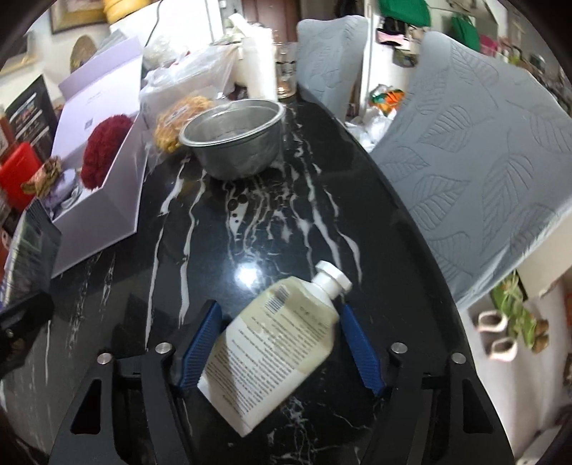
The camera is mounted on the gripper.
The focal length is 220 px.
Which one is more in the foreground, the surface at column 288, row 285 or the surface at column 184, row 372?
surface at column 184, row 372

How far into the scene is the surface at column 349, row 197, counting from the camera in mm? Just the number.
177

Please compare the surface at column 378, row 200 and the surface at column 366, row 85 and say which is nearer to the camera.
surface at column 378, row 200

Compute the depth of the surface at column 186, row 199 in camera coordinates. Measure in mm. Just the number.
192

Let me know the depth of the surface at column 397, row 208. Measure in mm. Just the number.
168

